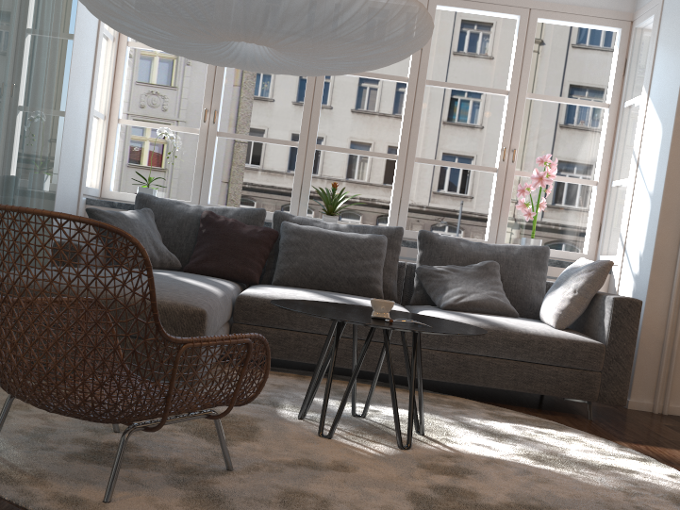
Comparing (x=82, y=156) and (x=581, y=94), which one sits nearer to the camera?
(x=82, y=156)

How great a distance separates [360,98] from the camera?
60608 mm

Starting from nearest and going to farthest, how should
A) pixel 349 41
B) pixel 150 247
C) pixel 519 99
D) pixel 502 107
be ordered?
pixel 349 41, pixel 150 247, pixel 519 99, pixel 502 107

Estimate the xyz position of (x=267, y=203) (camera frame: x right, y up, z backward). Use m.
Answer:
(-5.41, 3.84, -61.99)

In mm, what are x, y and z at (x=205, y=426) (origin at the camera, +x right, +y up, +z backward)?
(-488, -621, -2973)

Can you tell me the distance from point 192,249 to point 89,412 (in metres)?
3.01

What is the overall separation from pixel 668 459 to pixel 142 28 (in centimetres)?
282

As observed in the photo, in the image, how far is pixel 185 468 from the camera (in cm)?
244

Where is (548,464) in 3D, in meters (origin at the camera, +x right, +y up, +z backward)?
(0.78, -0.79, -3.16)

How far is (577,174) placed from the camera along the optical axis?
53942mm

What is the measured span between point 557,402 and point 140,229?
2591 mm

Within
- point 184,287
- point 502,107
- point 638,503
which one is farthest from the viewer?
point 502,107

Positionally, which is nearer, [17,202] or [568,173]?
[17,202]

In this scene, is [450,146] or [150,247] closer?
[150,247]

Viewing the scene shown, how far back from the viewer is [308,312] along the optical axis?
297cm

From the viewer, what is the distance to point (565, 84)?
54489 millimetres

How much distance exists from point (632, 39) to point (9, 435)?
4.85 m

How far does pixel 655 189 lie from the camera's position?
5.01 m

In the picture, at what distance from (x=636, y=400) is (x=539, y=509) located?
2603 mm

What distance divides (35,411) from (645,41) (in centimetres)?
2809

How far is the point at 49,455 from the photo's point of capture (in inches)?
92.7

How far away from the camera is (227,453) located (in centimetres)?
245

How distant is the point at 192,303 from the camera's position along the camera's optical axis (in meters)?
3.35
